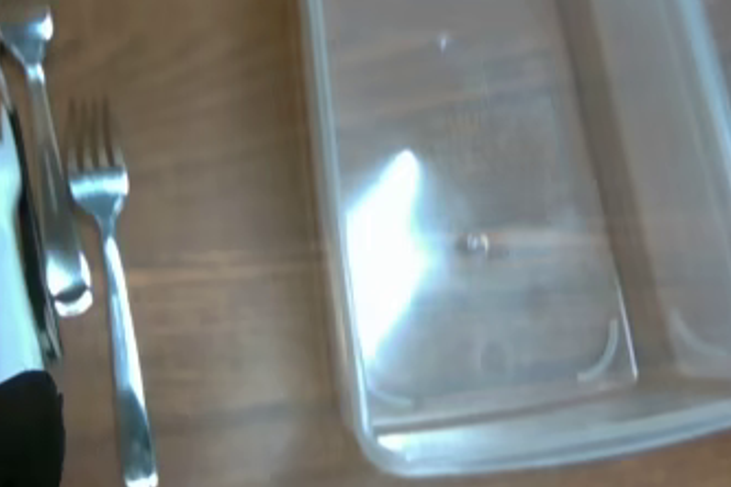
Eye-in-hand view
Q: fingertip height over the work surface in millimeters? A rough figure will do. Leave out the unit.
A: 255
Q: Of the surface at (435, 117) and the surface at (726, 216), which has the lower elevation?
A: surface at (435, 117)
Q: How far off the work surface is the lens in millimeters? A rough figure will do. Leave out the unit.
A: 353
